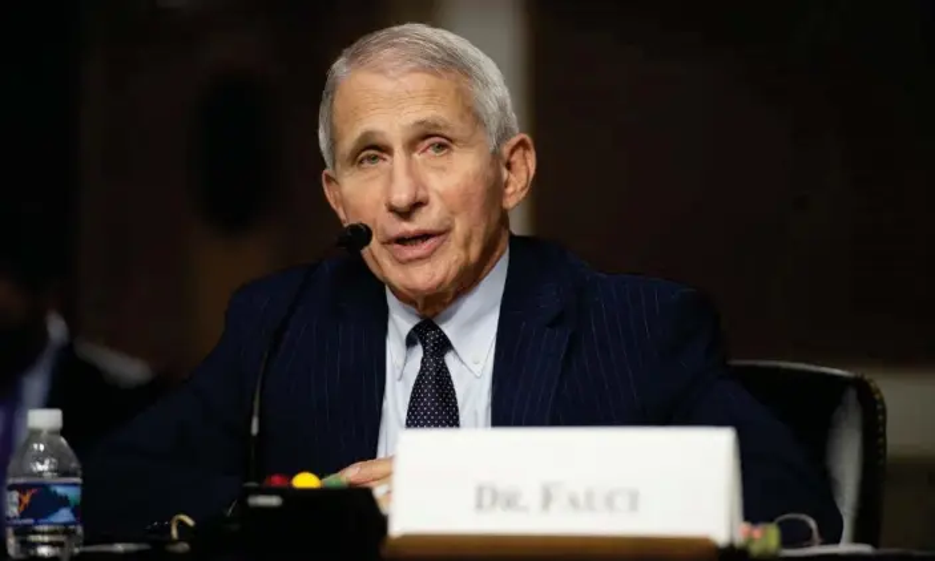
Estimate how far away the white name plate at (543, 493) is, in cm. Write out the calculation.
Edge pixels: (392, 478), (741, 487)
Physical size parallel to the image plane ≈ 33.9 cm
Size in pixels = sqrt((741 - 392)^2 + (487 - 478)^2) = 349 px
Focal length ≈ 3110 px
Depth = focal length * physical size / size in pixels = 3110 * 33.9 / 349 = 302.1 cm
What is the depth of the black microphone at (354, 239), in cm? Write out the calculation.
Edge pixels: (337, 237), (372, 237)
Physical size parallel to the image plane ≈ 5.2 cm
Size in pixels = 372 - 337 = 35 px
Depth = focal length * physical size / size in pixels = 3110 * 5.2 / 35 = 462.1 cm
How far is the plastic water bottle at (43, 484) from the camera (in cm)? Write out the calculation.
Edge pixels: (44, 408), (43, 558)
Physical size parallel to the image plane ≈ 19.0 cm
Size in pixels = sqrt((44 - 43)^2 + (558 - 408)^2) = 150 px
Depth = focal length * physical size / size in pixels = 3110 * 19.0 / 150 = 393.9 cm
